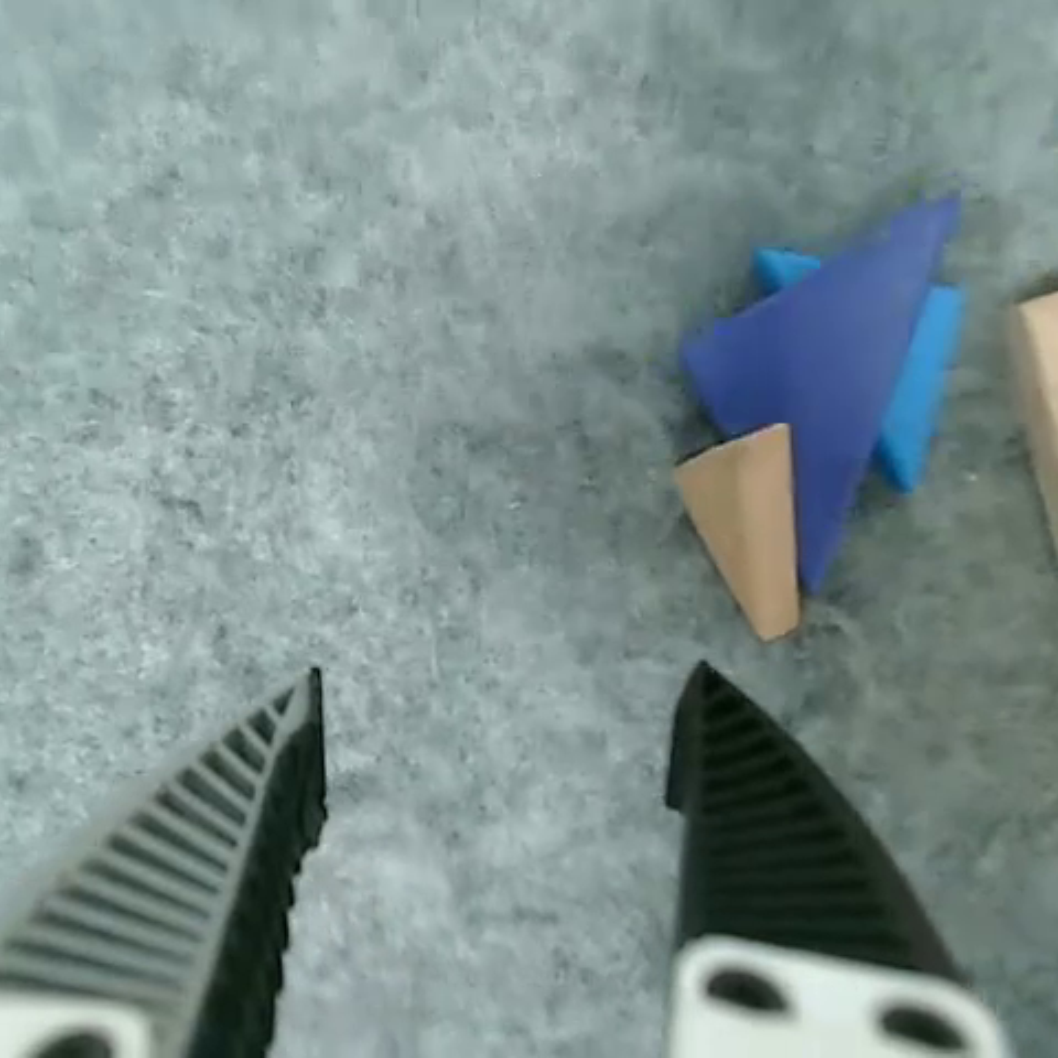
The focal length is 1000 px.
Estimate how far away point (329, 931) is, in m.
0.179
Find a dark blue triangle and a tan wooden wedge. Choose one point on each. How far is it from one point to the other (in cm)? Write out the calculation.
Dark blue triangle: pixel (818, 364), depth: about 15.3 cm
Tan wooden wedge: pixel (746, 519), depth: about 15.5 cm
Difference across the image: about 2.6 cm
Depth difference = 15.5 - 15.3 = 0.2 cm
Total distance = sqrt(difference across the image^2 + depth difference^2) = sqrt(2.6^2 + 0.2^2) = 2.6 cm
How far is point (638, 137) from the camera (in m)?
0.167
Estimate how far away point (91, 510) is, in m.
0.173
